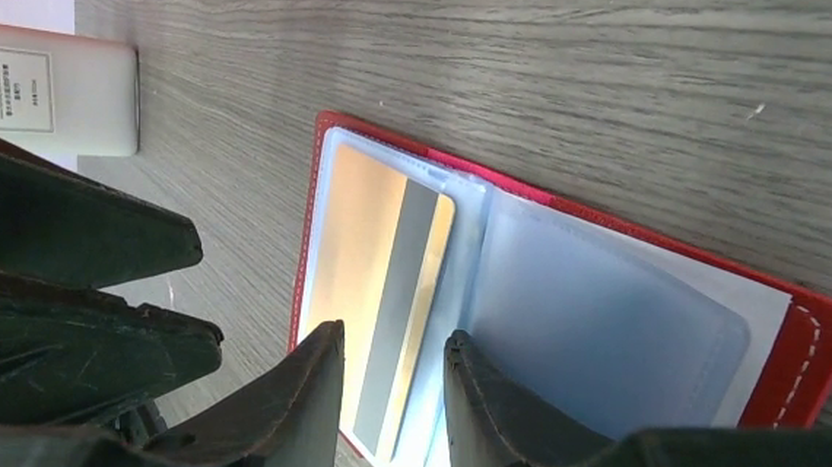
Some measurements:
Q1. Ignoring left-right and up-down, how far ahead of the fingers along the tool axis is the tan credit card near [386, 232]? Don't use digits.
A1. Thirty-three millimetres.

